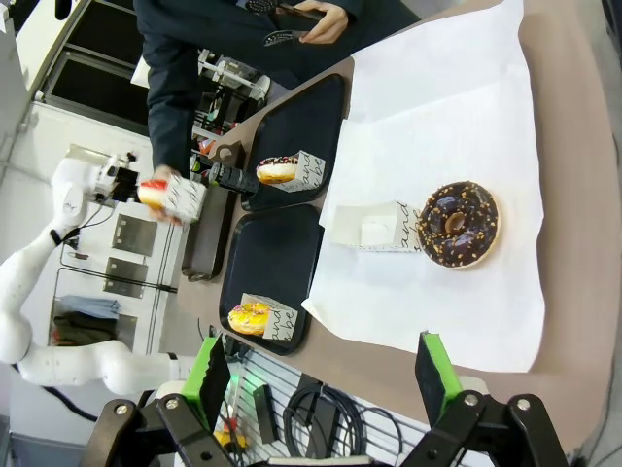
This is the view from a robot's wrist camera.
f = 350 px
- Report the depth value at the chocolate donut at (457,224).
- The chocolate donut at (457,224) sits about 13.4 inches away.
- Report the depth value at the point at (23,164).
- The point at (23,164) sits about 114.7 inches away.
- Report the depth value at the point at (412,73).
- The point at (412,73) sits about 17.8 inches away.
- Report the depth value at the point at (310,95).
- The point at (310,95) sits about 27.7 inches away.
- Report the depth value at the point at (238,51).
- The point at (238,51) sits about 28.6 inches away.
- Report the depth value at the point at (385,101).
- The point at (385,101) sits about 19.1 inches away.
